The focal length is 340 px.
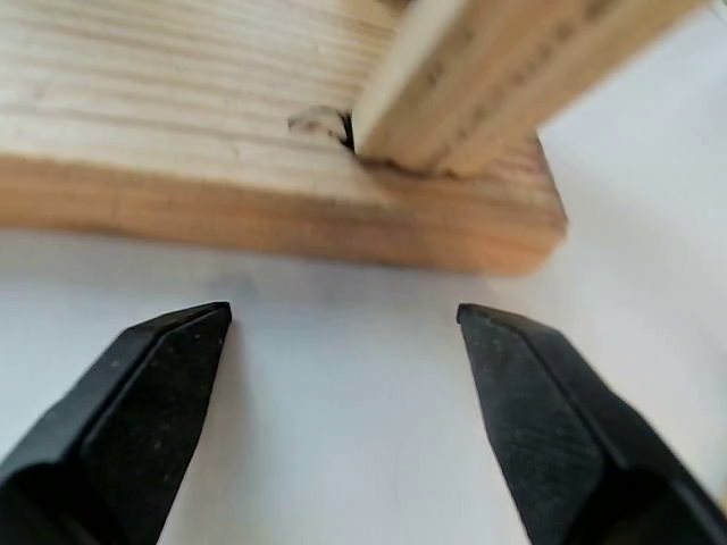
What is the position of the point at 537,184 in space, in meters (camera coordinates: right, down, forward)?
(0.059, -0.036, 0.114)

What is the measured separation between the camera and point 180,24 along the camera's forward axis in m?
0.096

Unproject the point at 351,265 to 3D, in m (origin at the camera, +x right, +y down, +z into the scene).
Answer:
(-0.002, -0.009, 0.110)

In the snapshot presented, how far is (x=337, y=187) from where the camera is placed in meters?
0.088

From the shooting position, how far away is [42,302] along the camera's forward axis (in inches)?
3.28

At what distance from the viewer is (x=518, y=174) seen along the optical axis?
0.112 metres

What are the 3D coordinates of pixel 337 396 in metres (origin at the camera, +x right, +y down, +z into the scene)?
(-0.005, 0.028, 0.093)

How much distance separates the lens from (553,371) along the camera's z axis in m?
0.061

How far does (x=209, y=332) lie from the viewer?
0.275 ft

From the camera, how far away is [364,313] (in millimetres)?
104

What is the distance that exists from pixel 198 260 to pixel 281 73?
0.192ft

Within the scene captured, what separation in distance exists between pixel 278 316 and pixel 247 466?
0.126 ft

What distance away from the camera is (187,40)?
95mm

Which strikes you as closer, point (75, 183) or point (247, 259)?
point (75, 183)

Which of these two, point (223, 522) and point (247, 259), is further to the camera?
point (247, 259)

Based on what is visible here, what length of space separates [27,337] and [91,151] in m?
0.046

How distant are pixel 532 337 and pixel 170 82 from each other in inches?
4.11

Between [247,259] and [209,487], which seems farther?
[247,259]

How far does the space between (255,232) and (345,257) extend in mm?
28

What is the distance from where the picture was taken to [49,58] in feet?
0.265
